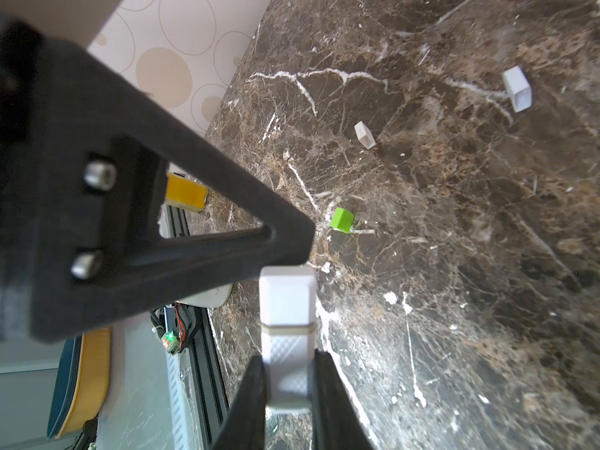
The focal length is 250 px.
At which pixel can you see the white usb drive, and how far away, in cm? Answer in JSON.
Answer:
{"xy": [286, 339], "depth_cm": 8.4}

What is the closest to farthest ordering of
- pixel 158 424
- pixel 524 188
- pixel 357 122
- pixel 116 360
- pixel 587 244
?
1. pixel 587 244
2. pixel 524 188
3. pixel 357 122
4. pixel 158 424
5. pixel 116 360

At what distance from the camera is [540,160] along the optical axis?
0.481 ft

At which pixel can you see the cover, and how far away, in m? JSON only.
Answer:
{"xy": [287, 294], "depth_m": 0.080}

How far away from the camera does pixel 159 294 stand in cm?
7.2

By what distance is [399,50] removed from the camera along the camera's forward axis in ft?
0.76

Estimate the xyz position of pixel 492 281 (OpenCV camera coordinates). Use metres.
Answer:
(0.110, 0.030, 0.149)

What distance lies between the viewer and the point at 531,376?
0.425 feet

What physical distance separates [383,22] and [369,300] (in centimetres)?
25.1

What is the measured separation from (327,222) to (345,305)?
0.07m

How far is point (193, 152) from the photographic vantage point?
0.07 meters

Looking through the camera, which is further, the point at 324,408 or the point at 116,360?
the point at 116,360

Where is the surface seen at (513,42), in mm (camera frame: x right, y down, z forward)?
(140, -112, 170)

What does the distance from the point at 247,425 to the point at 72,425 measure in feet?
2.60

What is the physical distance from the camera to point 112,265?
0.221 ft

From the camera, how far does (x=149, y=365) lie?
1.466ft

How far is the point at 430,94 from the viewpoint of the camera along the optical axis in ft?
0.66

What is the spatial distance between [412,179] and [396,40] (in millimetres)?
135

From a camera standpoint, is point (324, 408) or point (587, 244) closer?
point (324, 408)
